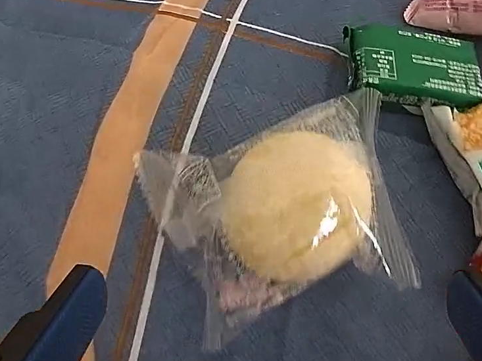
(1) Is the round pale-yellow bun located at 293,195 small enough across to fit a 4 centimetres opening?
Solution: no
